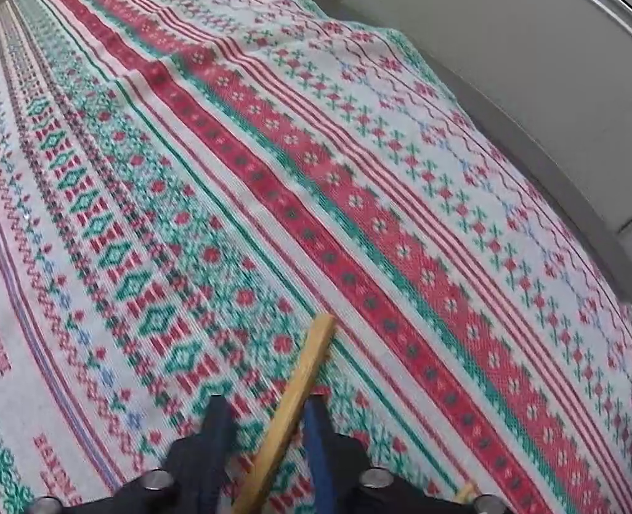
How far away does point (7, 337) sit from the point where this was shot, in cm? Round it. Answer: 12 cm.
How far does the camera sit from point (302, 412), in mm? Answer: 125 mm.
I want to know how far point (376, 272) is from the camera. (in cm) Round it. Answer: 16 cm.
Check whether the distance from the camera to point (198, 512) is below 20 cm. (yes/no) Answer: Yes.
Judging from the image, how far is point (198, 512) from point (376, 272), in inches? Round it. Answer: 5 in.
